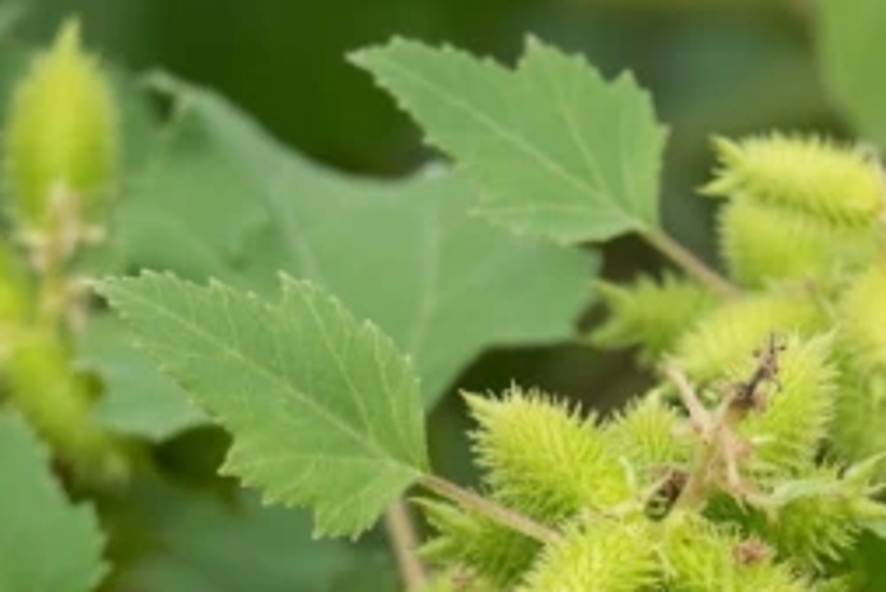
Input: Depth comparison between the spot at (x=320, y=225) and the spot at (x=768, y=404): which is farther?
[1] the spot at (x=768, y=404) [2] the spot at (x=320, y=225)
Output: 2
Input: How far is it from the spot at (x=320, y=225) over to the spiny bur near (x=61, y=138)?
[1] 3.4 centimeters [2] 7.6 centimeters
Output: 1
Input: Find out if the spiny bur near (x=61, y=138) is farther than 20 centimeters from the camera
[1] No [2] Yes
Output: 2
Input: Give me the range from the camera to the spot at (x=246, y=555).
[1] 29.9 centimeters [2] 50.8 centimeters [3] 86.4 centimeters [4] 146.7 centimeters
Output: 2
Input: Please give distance of the spot at (x=246, y=555) from the spot at (x=653, y=551).
[1] 66.5 centimeters [2] 14.0 centimeters [3] 30.5 centimeters
Output: 2
